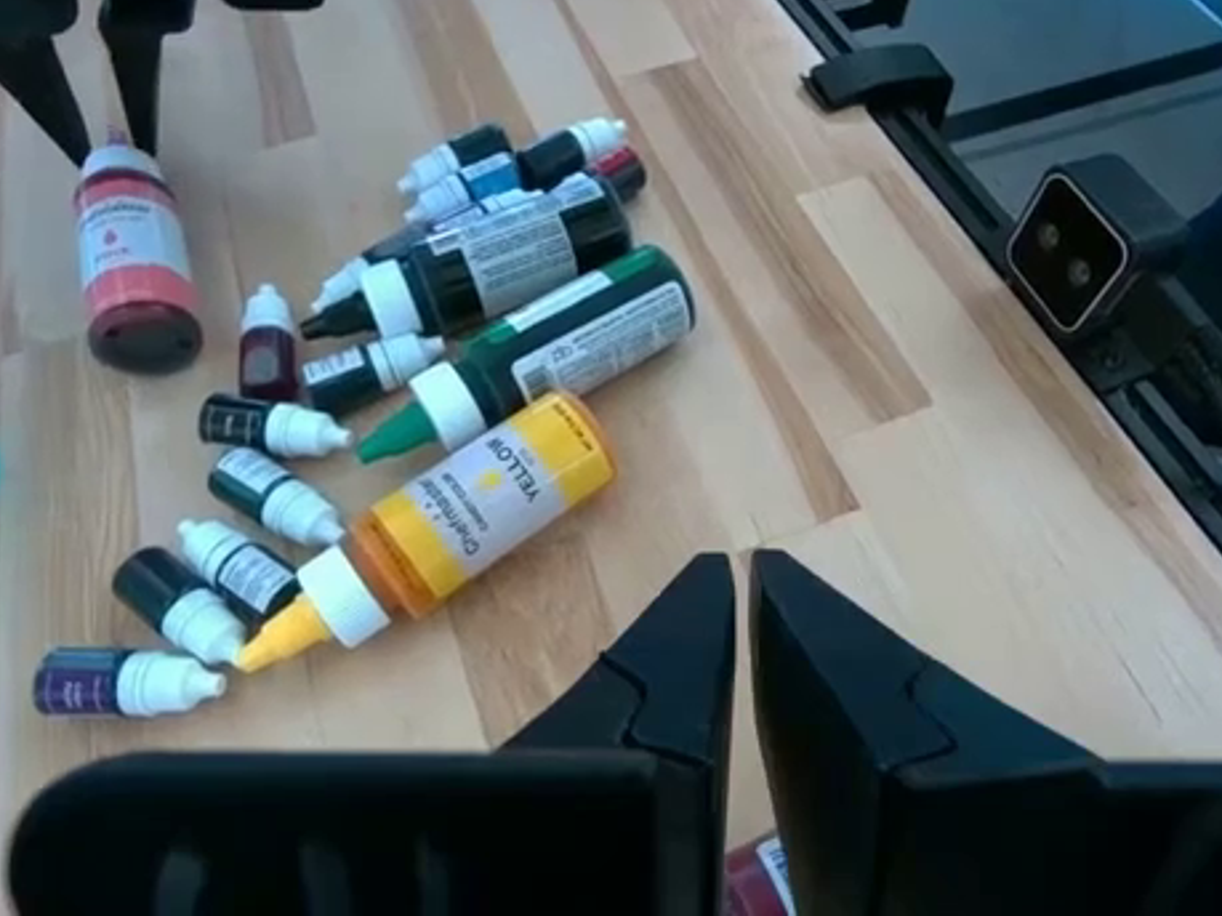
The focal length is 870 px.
If the camera image were flipped horizontally, on which side of the yellow bottle located at (491, 493) would the red bottle located at (267, 326) appear, right or left?
(A) left (B) right
B
If the gripper drifted off the red bottle located at (267, 326) and ended up over the yellow bottle located at (491, 493), which way did it drift, right or left?
(A) right (B) left
A
